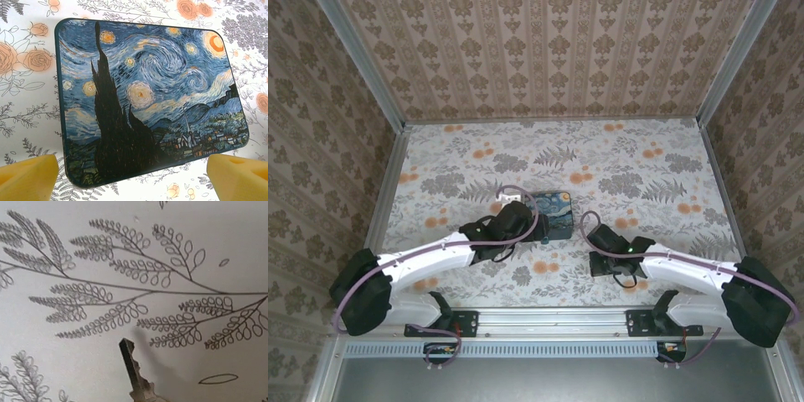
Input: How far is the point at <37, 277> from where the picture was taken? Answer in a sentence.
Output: Seen from the camera, the point at <37, 277> lies at a depth of 10.9cm.
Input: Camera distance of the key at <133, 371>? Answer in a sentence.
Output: From where the picture was taken, the key at <133, 371> is about 10.6cm away.
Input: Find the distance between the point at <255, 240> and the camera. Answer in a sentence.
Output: From the viewpoint of this photo, the point at <255, 240> is 9.4cm away.
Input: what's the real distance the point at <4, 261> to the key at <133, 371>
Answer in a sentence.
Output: The distance from the point at <4, 261> to the key at <133, 371> is 5.1cm.
